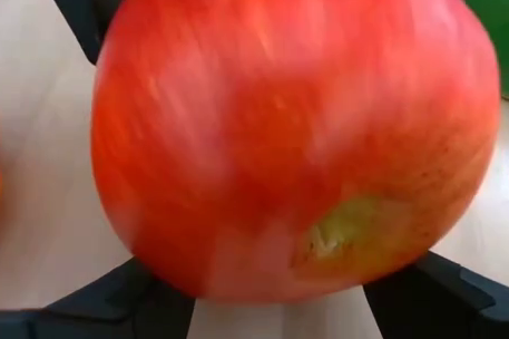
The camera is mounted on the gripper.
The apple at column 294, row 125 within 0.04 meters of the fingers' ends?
No.

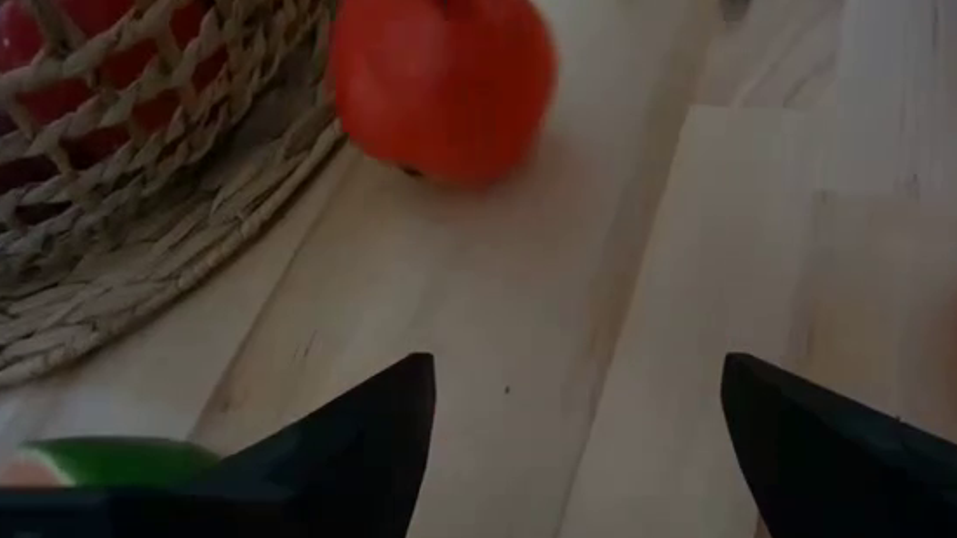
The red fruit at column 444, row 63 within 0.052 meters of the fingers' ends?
No.

